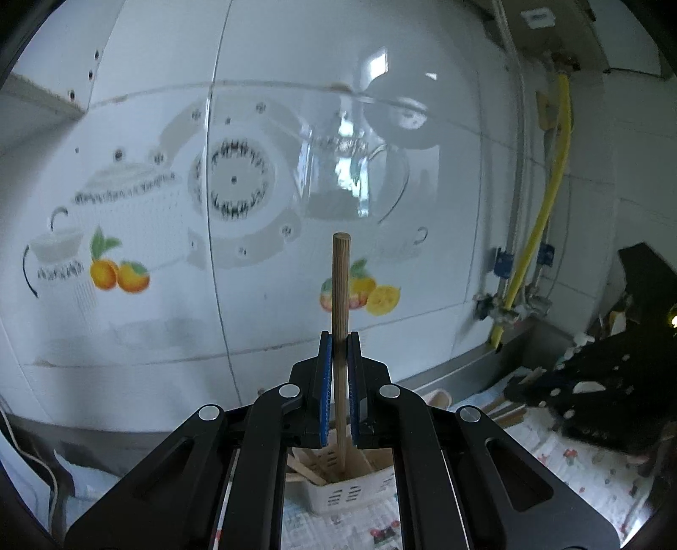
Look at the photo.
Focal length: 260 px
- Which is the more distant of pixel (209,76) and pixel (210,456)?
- I think pixel (209,76).
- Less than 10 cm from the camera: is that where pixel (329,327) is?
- nope
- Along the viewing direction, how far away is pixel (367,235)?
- Estimated at 26 cm.
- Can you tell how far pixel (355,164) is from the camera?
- 23 cm.
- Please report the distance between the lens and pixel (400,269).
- 29 cm, roughly.
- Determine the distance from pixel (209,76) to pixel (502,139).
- That's roughly 39 cm.
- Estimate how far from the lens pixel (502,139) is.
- About 31 cm from the camera.
